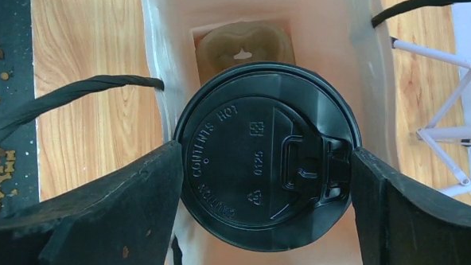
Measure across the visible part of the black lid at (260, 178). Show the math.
Physical size ≈ 8.2 cm
Opposite edges: (248, 248), (280, 64)
Size in pixels = sqrt((280 - 248)^2 + (248 - 64)^2) = 187 px
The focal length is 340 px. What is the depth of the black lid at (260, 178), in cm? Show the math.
Distance from the camera = focal length * physical size / size in pixels = 340 * 8.2 / 187 = 14.9 cm
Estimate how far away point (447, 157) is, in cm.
47.5
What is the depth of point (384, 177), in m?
0.102
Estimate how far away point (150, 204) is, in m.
0.112
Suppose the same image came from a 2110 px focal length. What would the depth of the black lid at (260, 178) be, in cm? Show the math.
Distance from the camera = focal length * physical size / size in pixels = 2110 * 8.2 / 187 = 92.5 cm
